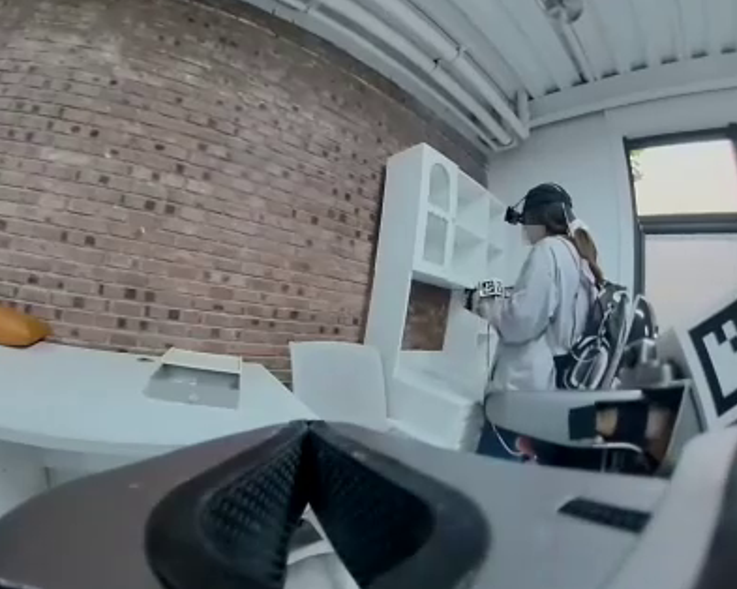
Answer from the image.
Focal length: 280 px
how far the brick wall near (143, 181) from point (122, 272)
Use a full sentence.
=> The Euclidean distance from the brick wall near (143, 181) to point (122, 272) measures 14.5 inches.
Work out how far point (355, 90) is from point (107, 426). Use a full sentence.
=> The distance separating point (355, 90) and point (107, 426) is roughly 73.8 inches.
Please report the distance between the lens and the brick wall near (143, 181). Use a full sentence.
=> The depth of the brick wall near (143, 181) is 31.4 inches.
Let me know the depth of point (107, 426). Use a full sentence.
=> From the lens, point (107, 426) is about 15.1 inches away.
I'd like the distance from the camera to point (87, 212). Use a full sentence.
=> Point (87, 212) has a depth from the camera of 26.3 inches.
